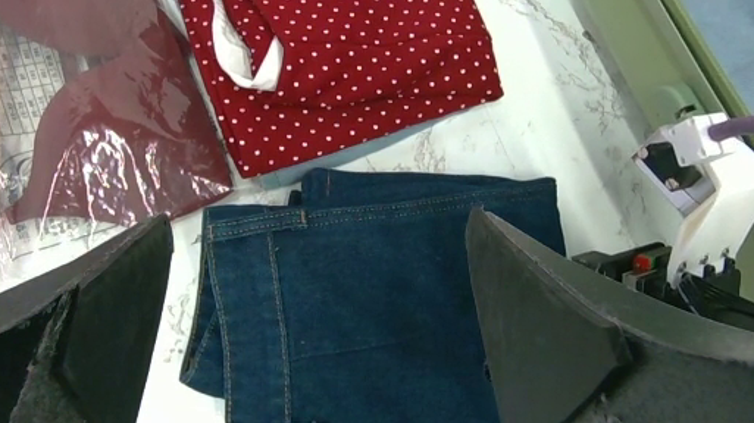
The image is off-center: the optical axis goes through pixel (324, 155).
Operator: Estimate the luggage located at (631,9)'s position minus the fingertip point, component-wise along the camera axes x right, y down, z forward, in inches.
Robot: (8.6, -4.8, 10.0)
